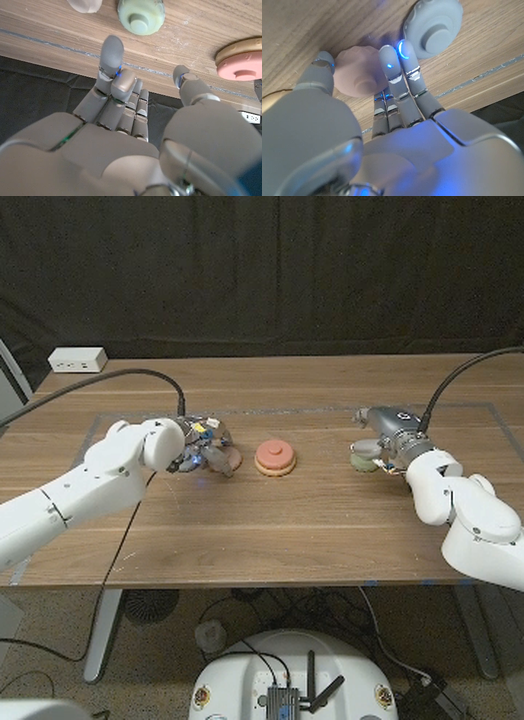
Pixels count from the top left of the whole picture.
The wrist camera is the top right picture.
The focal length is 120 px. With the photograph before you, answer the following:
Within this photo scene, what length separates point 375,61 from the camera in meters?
0.133

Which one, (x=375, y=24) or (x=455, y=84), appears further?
(x=455, y=84)

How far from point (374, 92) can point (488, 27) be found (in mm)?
162

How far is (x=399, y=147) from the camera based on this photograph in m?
0.068

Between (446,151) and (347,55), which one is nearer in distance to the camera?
(446,151)

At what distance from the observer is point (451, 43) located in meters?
0.161

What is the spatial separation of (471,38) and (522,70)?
22.7 cm

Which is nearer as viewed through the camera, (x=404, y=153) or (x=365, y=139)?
(x=404, y=153)

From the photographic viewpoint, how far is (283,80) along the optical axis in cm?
14.0

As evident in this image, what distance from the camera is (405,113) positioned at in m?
0.106

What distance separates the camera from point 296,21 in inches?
3.95

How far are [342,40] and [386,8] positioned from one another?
50mm

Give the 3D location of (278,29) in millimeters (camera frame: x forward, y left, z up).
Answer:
(101, 93, 52)

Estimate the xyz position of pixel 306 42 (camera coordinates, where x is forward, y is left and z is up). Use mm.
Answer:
(114, 81, 47)

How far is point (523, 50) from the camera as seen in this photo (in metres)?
0.218

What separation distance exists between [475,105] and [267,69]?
49.2 cm

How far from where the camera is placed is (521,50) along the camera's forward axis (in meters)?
0.215
